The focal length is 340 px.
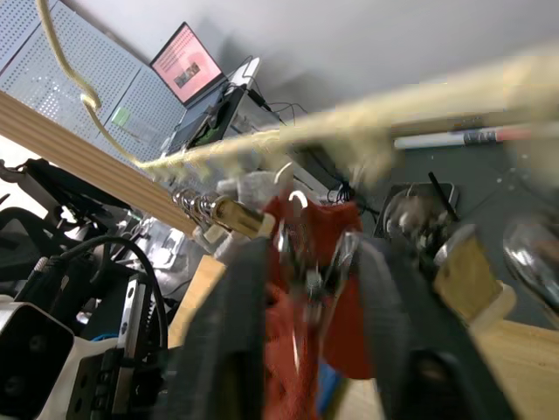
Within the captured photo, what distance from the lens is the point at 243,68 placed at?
120.8 centimetres

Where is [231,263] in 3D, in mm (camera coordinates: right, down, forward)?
(-13, 14, 88)

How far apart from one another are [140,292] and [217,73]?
1188 millimetres

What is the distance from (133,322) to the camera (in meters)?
0.192

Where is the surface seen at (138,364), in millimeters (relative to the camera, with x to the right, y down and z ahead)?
(-75, 83, 180)

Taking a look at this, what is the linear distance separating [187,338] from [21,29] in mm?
1844

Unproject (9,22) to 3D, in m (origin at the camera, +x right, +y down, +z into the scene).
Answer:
(-1.094, -0.754, 1.359)

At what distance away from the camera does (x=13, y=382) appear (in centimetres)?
14.6

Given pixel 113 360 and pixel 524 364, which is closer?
pixel 113 360

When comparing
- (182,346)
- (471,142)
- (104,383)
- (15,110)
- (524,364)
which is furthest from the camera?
(471,142)

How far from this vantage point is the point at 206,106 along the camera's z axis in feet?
4.182

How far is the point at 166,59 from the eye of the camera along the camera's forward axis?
53.28 inches

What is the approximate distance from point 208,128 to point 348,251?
3.720 feet

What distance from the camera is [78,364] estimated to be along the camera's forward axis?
6.47 inches

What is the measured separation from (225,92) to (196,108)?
0.236 m

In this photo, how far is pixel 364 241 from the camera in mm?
96

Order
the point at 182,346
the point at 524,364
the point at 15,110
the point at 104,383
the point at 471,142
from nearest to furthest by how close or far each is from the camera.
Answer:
1. the point at 182,346
2. the point at 104,383
3. the point at 524,364
4. the point at 15,110
5. the point at 471,142

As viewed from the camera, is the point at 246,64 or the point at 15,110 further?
the point at 246,64

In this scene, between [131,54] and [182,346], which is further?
[131,54]

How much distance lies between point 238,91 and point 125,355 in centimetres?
105.4

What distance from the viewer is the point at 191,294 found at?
0.642 m

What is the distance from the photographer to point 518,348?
0.254 m

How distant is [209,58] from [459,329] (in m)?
1.315
